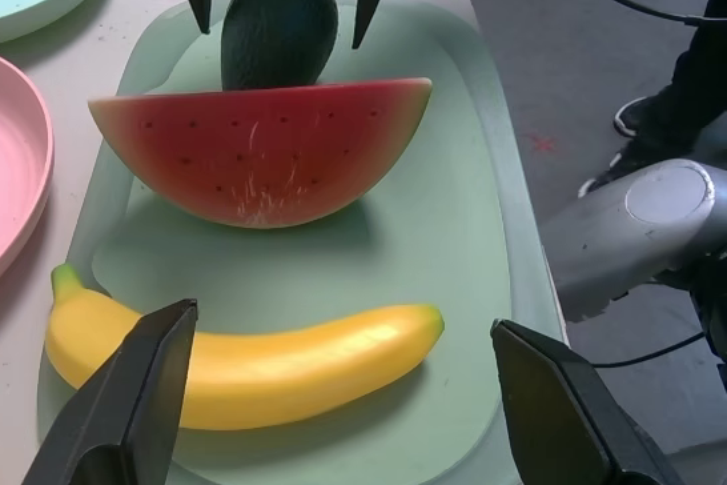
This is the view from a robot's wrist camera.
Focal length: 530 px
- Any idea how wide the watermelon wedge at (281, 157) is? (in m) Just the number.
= 0.055
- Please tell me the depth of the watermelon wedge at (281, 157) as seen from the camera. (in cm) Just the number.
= 19.7
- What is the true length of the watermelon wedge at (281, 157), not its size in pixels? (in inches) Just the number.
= 4.2
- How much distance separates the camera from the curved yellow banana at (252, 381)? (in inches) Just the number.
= 6.7
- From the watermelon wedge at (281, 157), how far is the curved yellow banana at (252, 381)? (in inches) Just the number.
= 3.3
